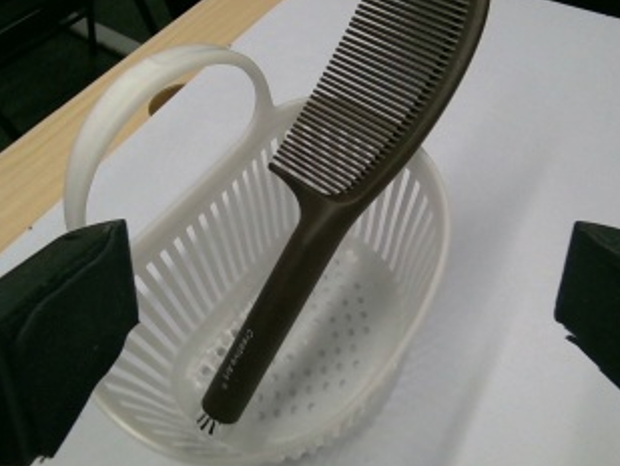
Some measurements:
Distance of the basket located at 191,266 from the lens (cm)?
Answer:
19.3 cm.
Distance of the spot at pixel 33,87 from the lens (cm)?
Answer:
137.8 cm.
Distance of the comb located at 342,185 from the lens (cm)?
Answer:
16.9 cm.
